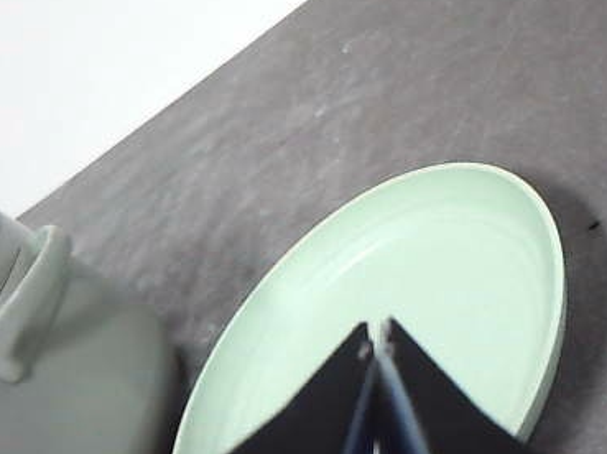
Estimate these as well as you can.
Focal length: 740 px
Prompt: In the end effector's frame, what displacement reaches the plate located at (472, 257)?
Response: Right by 1.6in; down by 2.7in; forward by 6.9in

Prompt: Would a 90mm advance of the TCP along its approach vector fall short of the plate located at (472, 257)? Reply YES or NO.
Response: YES

